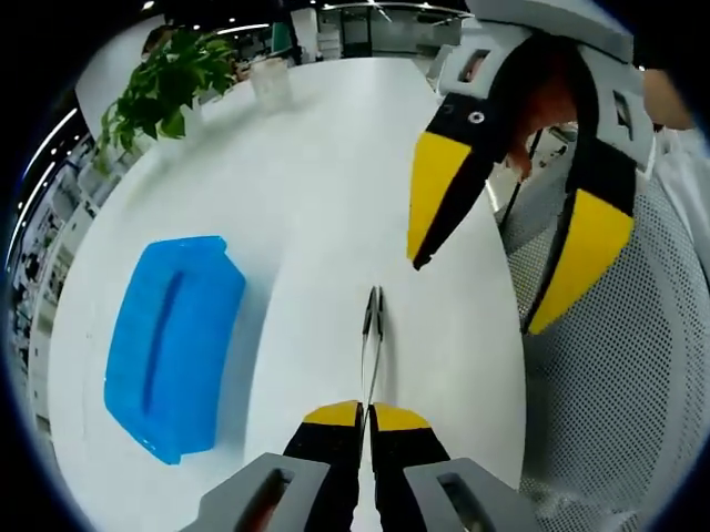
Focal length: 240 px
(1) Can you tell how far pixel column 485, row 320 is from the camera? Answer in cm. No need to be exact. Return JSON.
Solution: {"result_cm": 16}
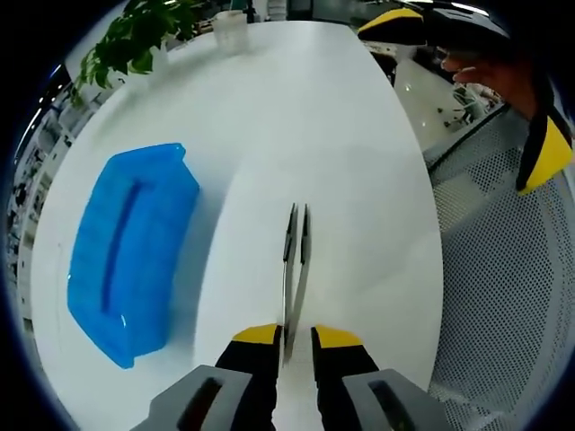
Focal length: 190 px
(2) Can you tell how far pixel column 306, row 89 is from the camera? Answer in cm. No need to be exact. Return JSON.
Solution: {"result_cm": 22}
